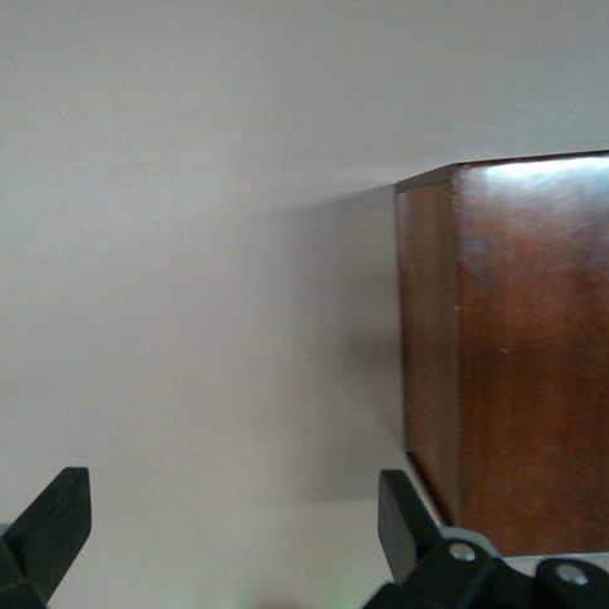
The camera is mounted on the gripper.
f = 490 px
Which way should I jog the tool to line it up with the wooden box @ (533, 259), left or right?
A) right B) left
A) right
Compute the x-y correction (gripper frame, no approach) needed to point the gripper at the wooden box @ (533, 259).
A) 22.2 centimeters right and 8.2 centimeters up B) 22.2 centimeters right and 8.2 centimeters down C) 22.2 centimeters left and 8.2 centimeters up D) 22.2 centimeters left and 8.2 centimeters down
A) 22.2 centimeters right and 8.2 centimeters up
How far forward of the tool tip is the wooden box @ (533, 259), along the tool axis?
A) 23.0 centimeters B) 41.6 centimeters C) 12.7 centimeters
A) 23.0 centimeters
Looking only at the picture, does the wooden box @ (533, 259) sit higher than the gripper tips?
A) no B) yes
B) yes
